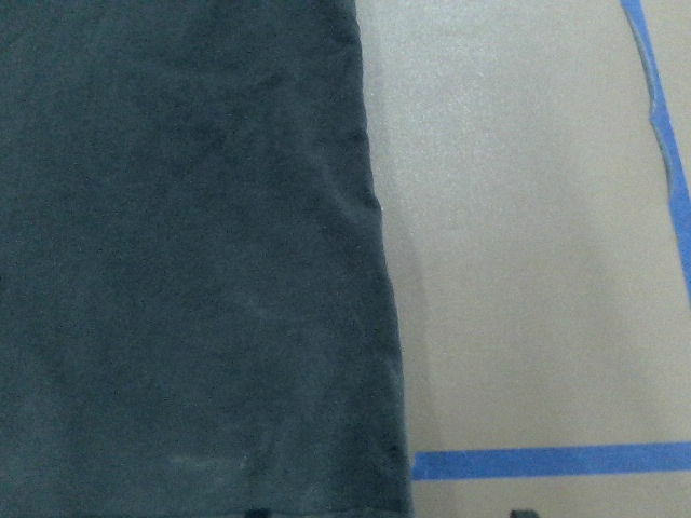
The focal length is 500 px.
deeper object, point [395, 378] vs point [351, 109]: Point [351, 109].
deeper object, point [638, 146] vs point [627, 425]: Point [638, 146].
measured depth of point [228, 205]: 211 millimetres.
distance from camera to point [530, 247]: 207 millimetres.
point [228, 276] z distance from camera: 202 millimetres.
